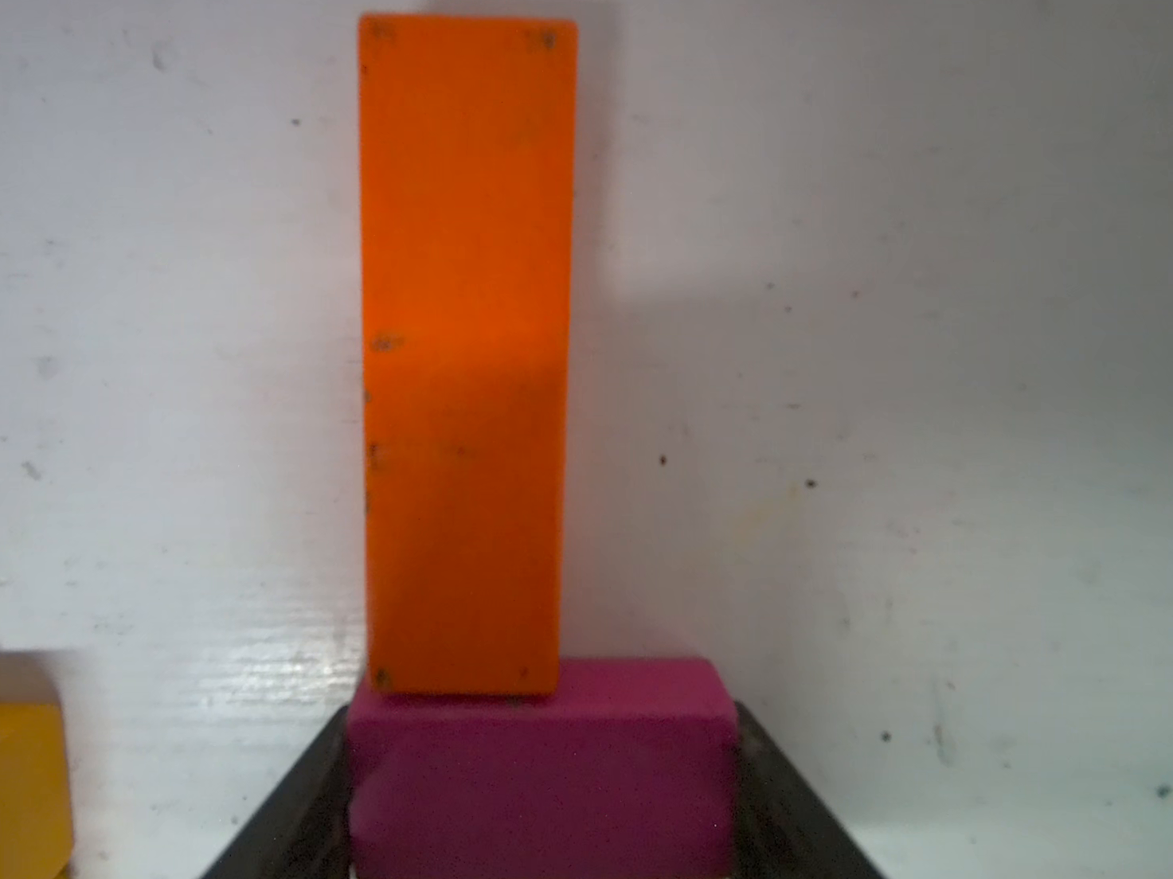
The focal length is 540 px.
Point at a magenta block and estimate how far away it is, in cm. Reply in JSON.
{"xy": [581, 783], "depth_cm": 7.9}
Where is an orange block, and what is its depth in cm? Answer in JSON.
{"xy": [464, 83], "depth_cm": 7.0}
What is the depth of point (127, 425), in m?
0.086
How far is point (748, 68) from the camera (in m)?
0.081
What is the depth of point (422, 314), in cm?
7.4
